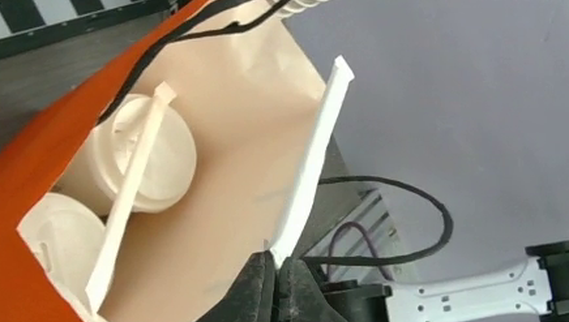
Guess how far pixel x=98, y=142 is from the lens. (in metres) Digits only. 0.394
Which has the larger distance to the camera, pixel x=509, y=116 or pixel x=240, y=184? pixel x=509, y=116
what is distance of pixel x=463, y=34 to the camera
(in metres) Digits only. 0.744
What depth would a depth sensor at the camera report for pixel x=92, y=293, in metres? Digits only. 0.245
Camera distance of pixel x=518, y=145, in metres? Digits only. 0.757
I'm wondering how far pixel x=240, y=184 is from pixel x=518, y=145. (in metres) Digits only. 0.496
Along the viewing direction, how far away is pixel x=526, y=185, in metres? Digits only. 0.771
